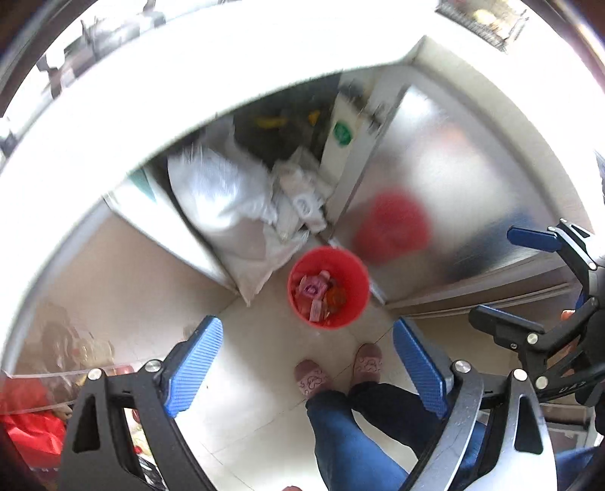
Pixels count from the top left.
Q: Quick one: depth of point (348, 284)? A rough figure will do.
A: Approx. 71 centimetres
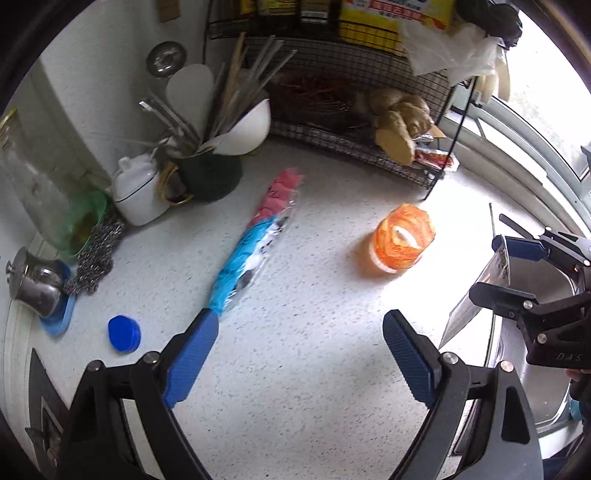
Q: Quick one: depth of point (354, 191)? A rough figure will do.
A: Approx. 29 centimetres
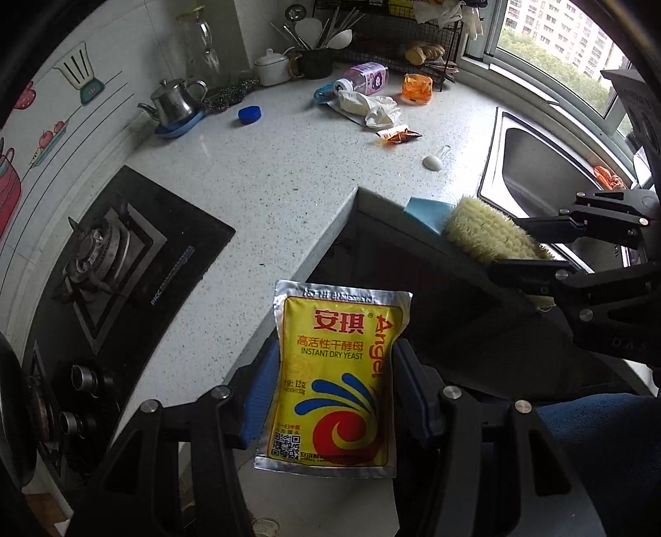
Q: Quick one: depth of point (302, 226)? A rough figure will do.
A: Approx. 29 centimetres
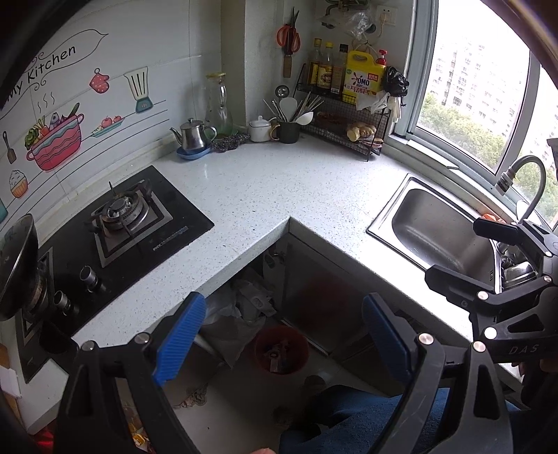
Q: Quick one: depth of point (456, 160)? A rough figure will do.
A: Approx. 59 centimetres
